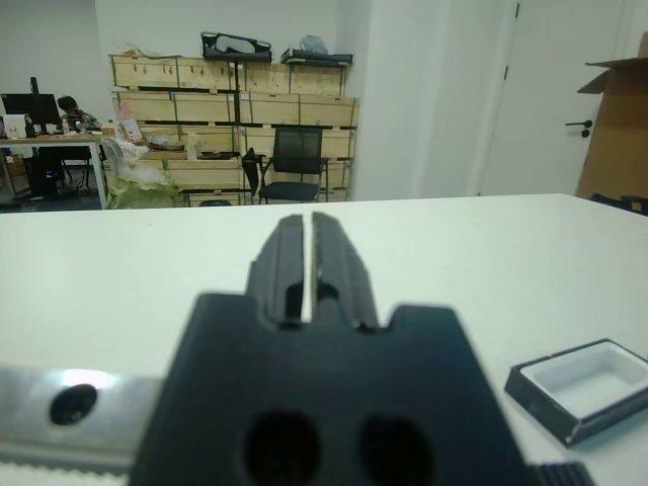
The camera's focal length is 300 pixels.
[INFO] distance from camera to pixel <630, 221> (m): 0.61
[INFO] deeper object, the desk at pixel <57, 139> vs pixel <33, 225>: desk at pixel <57, 139>
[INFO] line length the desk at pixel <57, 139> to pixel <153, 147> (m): 0.81
